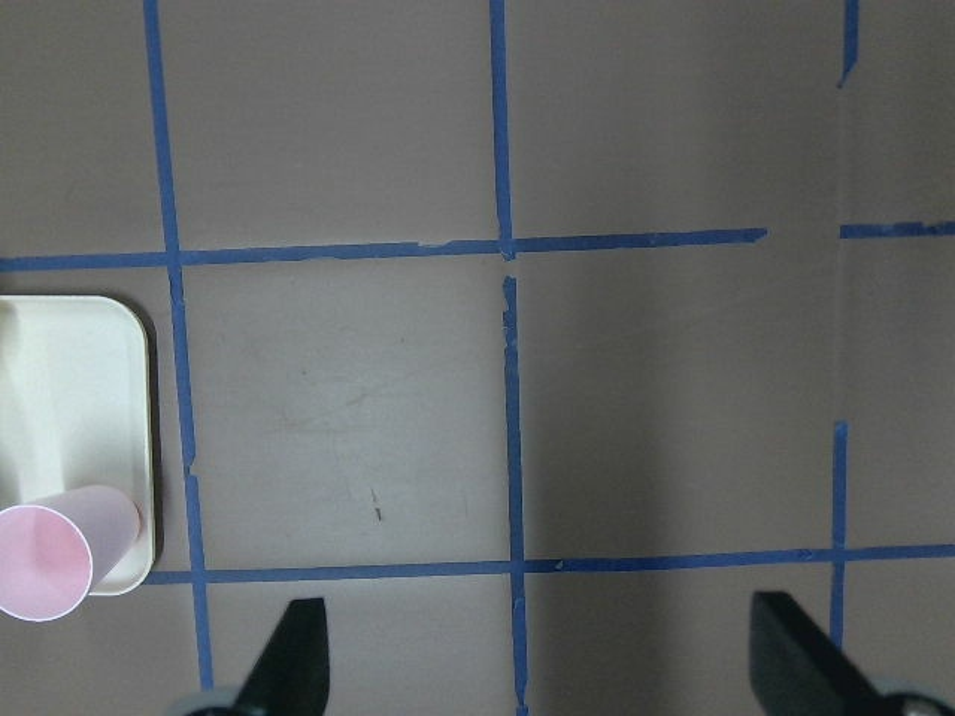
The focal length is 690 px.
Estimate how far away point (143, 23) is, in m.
0.481
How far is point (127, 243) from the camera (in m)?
0.498
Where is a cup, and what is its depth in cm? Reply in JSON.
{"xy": [64, 540], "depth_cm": 48.8}
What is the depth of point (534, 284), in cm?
50.0
